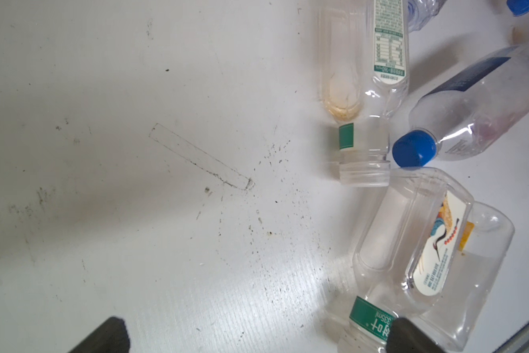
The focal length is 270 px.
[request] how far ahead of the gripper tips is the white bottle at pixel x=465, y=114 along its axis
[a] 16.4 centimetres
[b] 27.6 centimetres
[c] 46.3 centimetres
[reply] [a]
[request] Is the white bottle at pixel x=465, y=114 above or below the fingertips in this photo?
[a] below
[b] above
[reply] [b]
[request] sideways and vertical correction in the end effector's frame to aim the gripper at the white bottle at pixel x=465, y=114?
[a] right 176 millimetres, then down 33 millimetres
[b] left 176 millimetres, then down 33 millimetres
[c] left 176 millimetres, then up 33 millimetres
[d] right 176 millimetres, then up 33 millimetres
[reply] [d]
